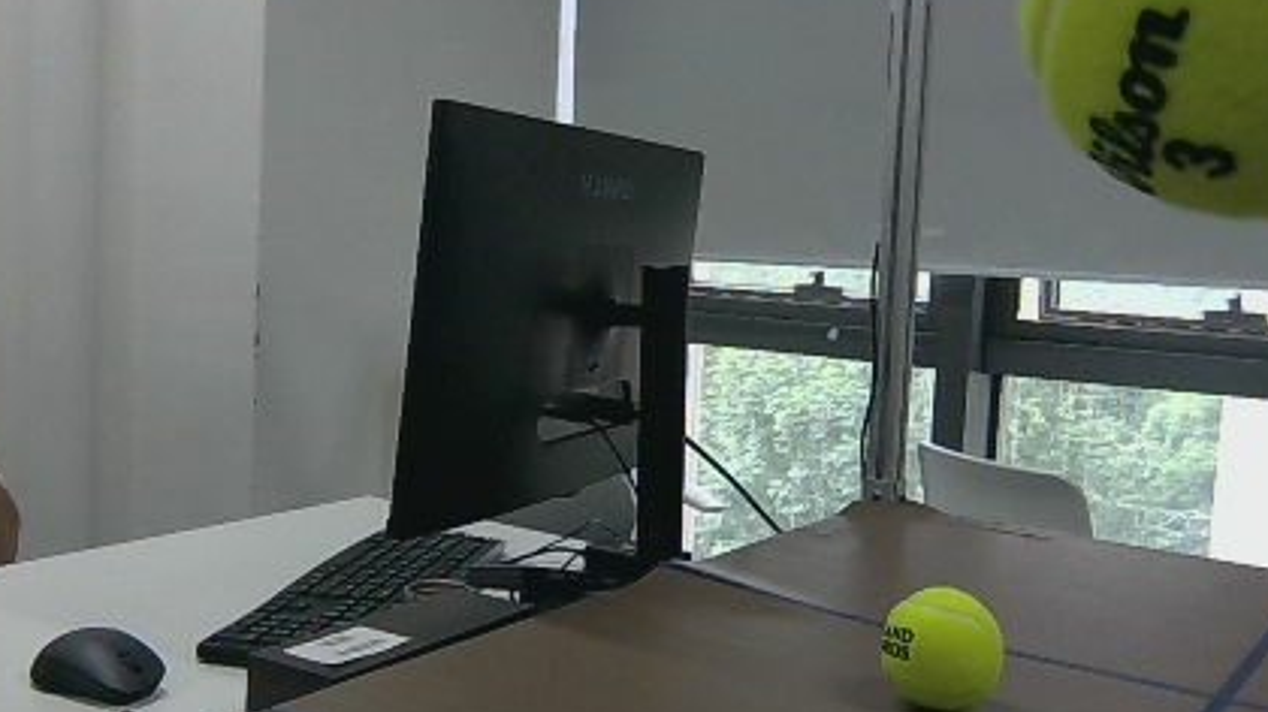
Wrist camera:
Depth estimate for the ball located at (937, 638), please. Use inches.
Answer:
30.6 in.
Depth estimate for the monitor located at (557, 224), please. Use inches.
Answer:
44.9 in.
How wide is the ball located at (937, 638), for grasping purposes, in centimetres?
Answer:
6.7 cm.
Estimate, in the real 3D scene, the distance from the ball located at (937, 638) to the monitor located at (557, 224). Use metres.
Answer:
0.498 m.
